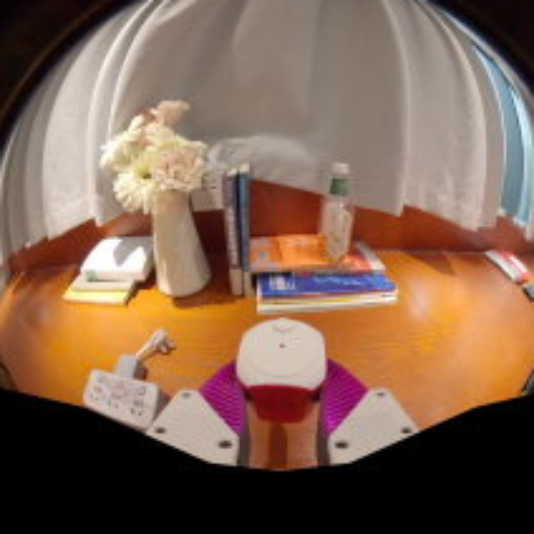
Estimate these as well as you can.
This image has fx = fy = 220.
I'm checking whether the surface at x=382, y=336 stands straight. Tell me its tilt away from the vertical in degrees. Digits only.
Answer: 90
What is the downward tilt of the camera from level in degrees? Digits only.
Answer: 32
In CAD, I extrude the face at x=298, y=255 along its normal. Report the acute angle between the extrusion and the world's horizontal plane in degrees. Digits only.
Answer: 90
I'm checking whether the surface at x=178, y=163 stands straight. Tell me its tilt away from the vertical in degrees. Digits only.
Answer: 35
